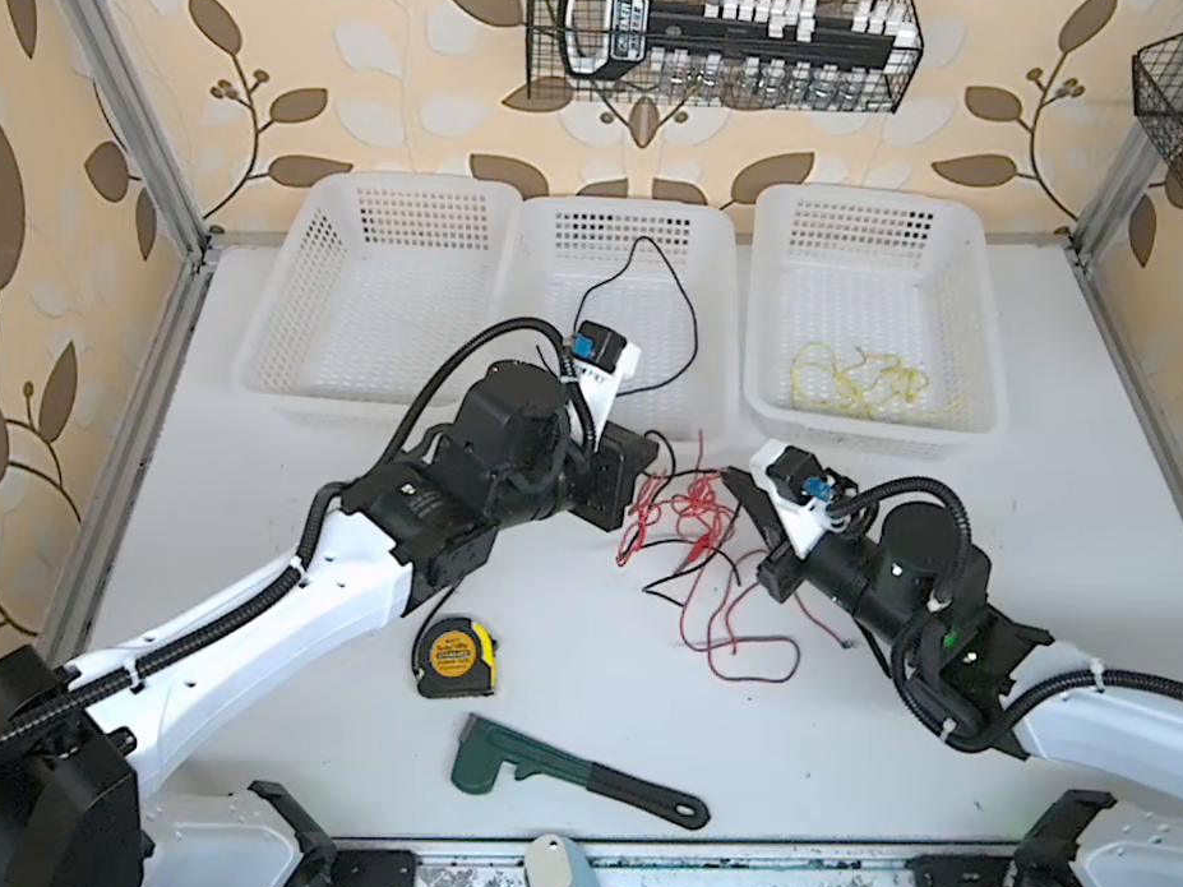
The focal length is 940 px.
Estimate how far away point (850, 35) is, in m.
0.839
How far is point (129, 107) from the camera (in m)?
1.081
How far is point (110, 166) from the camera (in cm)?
108.8
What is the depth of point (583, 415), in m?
0.666
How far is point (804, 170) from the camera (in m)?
1.174
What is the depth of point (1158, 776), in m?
0.520
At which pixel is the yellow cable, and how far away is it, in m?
(876, 386), 1.058 m
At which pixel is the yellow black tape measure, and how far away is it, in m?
(460, 657), 0.852 m
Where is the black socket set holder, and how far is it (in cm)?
(611, 19), 85.3 cm
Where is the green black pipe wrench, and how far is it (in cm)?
(486, 745), 81.9 cm
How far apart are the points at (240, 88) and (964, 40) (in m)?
0.816
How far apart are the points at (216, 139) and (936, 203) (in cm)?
87.7
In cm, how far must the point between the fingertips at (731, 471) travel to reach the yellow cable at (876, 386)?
33.1
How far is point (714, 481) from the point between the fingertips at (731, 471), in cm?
2.2
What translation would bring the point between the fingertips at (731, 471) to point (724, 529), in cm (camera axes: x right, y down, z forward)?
0.4, 6.4, 7.0
